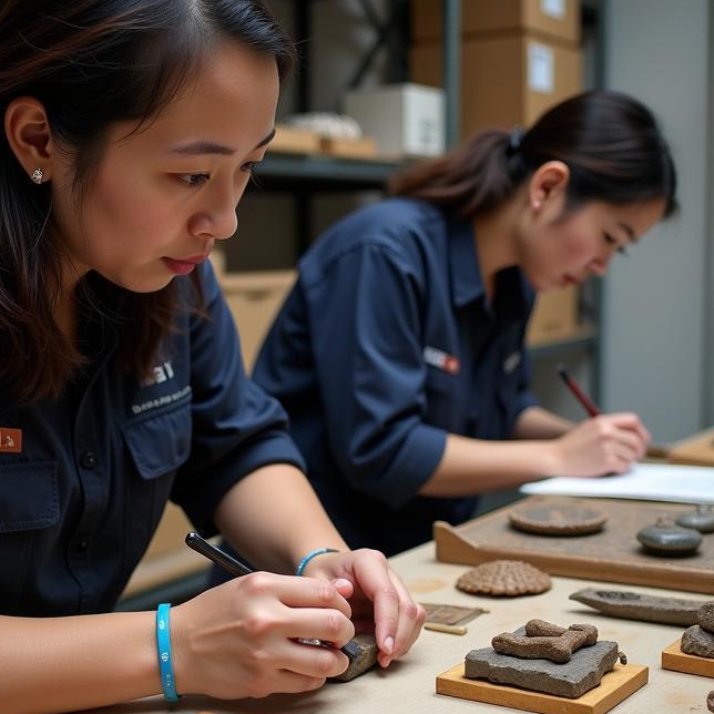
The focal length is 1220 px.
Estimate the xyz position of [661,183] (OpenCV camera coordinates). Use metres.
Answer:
(0.53, -0.30, 2.17)

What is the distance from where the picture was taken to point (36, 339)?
119cm

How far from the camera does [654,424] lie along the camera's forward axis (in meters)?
5.20

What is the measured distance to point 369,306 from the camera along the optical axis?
6.78ft

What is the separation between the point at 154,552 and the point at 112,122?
190 centimetres

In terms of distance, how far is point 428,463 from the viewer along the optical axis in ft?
6.69

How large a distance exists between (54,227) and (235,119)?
23cm

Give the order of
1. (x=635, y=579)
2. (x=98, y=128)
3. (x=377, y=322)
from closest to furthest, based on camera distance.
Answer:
1. (x=98, y=128)
2. (x=635, y=579)
3. (x=377, y=322)

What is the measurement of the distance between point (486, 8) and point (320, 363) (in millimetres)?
2535

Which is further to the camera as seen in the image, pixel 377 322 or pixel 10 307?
pixel 377 322

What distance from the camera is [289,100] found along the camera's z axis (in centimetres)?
434

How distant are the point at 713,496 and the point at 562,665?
888 mm

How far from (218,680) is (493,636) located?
334mm

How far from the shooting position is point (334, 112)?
440 cm

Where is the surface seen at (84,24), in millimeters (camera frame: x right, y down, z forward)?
(-254, -309, 1147)

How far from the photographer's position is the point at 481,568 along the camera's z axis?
1498 mm

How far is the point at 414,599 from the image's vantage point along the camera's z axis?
1388mm

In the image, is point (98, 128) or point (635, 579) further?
point (635, 579)

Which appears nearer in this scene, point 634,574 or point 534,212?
point 634,574

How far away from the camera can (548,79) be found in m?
4.37

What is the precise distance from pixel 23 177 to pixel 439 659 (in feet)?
2.12

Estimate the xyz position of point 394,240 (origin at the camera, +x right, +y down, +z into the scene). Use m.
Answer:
(0.06, -0.20, 2.12)

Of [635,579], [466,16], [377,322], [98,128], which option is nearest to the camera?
[98,128]
